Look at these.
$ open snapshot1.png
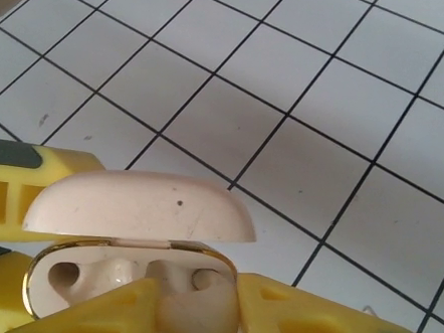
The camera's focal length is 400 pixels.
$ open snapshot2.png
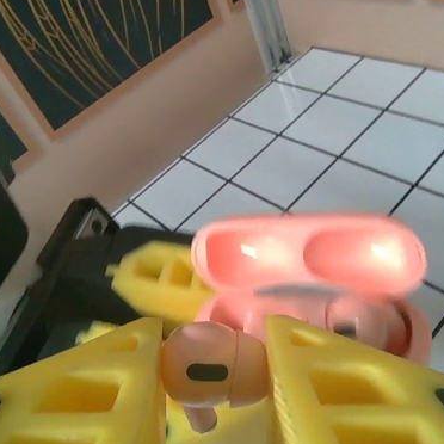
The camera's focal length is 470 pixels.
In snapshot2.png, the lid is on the right.
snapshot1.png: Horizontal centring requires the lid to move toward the right.
